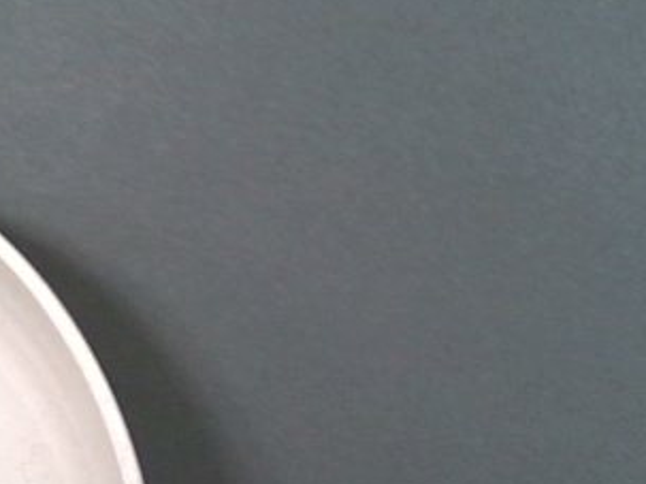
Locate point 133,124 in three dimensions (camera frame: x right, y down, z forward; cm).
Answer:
(-4.0, -2.5, 17.4)

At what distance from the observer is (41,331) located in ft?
0.515

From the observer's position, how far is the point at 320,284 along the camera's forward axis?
0.167 meters

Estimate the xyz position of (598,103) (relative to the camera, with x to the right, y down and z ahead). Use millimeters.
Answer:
(51, -25, 168)

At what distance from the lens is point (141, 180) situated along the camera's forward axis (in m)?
0.172

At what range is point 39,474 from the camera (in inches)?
6.45

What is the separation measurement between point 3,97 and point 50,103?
0.037 ft

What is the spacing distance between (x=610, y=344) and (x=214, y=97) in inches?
3.59

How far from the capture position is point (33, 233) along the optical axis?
17.2cm

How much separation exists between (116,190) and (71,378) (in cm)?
4.1

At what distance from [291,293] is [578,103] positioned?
65mm

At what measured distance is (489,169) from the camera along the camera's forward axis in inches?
6.61

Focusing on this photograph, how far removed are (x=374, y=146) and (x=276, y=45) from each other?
29 mm

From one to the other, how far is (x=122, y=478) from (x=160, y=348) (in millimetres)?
29

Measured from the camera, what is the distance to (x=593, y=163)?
6.57 inches

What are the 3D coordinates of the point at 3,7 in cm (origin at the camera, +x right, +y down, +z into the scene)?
(-7.0, -5.2, 17.9)

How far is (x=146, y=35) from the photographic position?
0.176 meters

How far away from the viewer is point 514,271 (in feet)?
0.543
